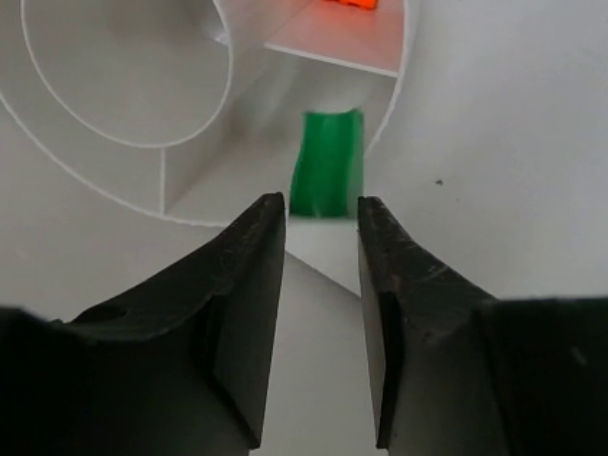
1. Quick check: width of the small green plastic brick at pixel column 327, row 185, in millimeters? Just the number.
18
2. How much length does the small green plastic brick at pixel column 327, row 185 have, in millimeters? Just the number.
27
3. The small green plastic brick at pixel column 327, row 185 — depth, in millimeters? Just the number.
148
